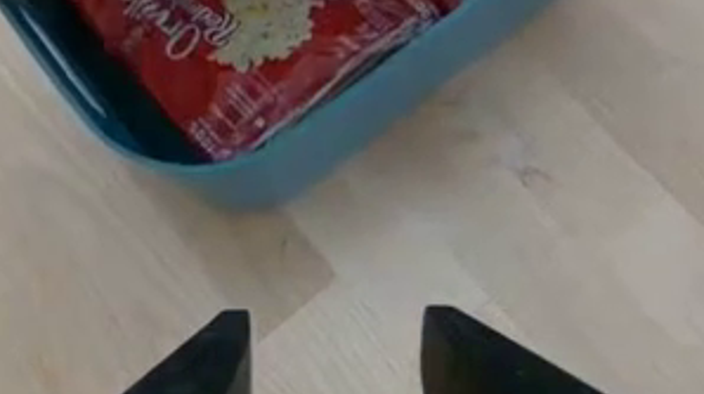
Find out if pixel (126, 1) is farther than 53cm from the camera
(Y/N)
N

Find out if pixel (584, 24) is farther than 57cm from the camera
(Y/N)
N

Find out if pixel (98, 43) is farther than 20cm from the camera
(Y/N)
Y

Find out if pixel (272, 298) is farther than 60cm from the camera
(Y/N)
N

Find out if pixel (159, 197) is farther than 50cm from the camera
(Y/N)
N

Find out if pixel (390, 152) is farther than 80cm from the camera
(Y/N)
N

